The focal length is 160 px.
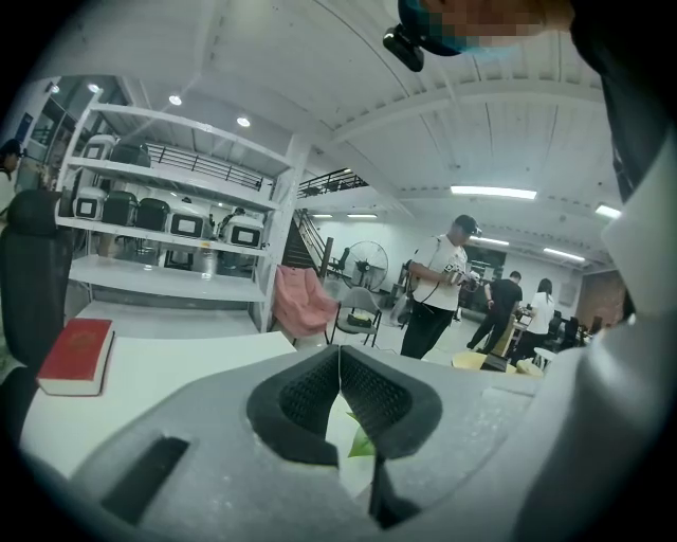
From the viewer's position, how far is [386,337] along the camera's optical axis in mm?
2522

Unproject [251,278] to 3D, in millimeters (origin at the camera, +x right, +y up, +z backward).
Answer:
(-1065, -154, -1792)

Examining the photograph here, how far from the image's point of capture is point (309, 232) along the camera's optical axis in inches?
231.54

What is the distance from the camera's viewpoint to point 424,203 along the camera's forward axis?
362.7cm

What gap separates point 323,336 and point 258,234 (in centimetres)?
157.1

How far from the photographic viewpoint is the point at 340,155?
2.201m

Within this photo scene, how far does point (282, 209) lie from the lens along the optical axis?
4.489 ft

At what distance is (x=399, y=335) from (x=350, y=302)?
142.9cm

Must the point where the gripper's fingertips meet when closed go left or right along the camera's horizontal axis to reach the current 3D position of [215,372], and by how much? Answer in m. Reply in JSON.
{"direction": "left", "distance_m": 0.357}

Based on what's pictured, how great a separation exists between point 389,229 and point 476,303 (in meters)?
3.791

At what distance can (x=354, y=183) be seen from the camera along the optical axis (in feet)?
16.347

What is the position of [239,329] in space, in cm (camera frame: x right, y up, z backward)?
(-105.8, -67.5, -147.5)

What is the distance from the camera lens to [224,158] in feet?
4.119

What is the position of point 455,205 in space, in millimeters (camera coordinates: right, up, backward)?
(2727, 1422, -3157)

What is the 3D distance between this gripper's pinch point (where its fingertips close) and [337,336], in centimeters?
234.5

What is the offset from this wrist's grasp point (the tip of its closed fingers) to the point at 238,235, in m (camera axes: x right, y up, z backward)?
(-0.829, 0.304, -1.059)

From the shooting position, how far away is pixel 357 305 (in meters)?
2.019

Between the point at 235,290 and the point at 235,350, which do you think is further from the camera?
the point at 235,290

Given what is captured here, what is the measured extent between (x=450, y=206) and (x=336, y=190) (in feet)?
12.824

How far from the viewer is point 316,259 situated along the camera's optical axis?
553.8cm

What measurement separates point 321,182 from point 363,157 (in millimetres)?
4256

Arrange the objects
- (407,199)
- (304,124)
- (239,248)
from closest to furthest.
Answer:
(239,248), (304,124), (407,199)

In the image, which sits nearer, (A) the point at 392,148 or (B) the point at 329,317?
(B) the point at 329,317

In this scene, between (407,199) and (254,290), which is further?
(407,199)

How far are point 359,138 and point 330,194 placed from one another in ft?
10.890

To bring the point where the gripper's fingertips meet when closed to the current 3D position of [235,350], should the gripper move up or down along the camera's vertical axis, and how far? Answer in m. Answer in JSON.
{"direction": "down", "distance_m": 0.233}

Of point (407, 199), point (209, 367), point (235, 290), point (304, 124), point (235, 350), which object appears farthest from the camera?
point (407, 199)
